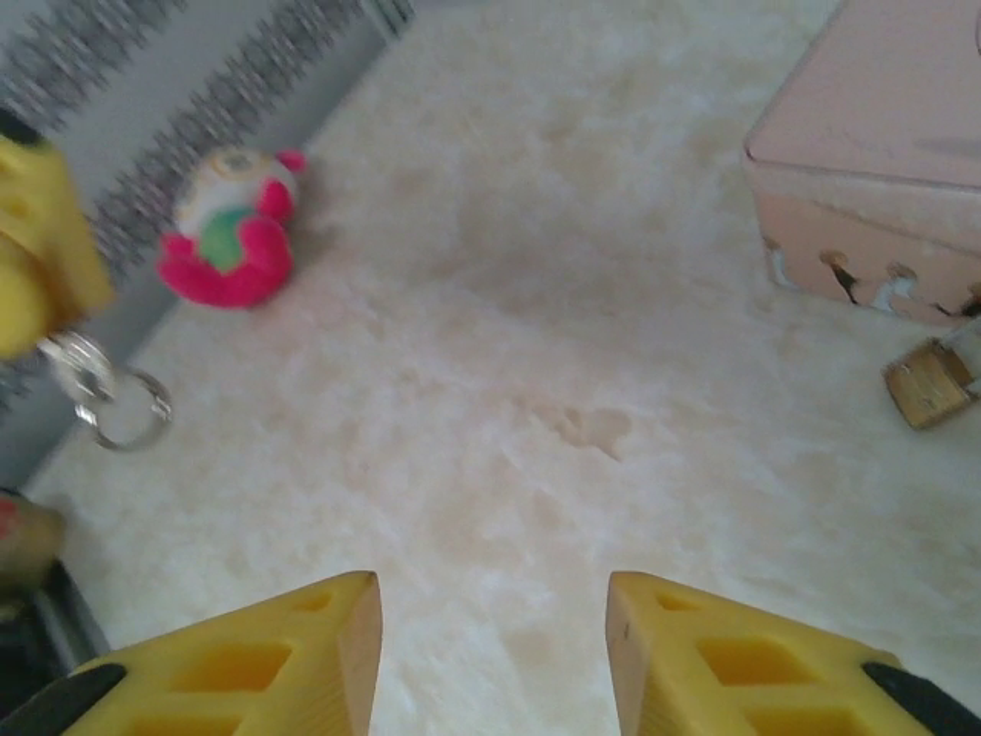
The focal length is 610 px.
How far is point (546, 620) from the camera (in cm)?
28.5
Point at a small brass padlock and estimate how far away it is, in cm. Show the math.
Pixel: (935, 382)
Endpoints: (927, 340), (962, 409)
Size in pixels = √((962 − 927)² + (409 − 340)²) = 77 px
Physical size ≈ 3.1 cm
Distance from the camera = focal length × physical size / size in pixels = 610 × 3.1 / 77 = 24.6 cm
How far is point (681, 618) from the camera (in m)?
0.07
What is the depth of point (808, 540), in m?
0.25
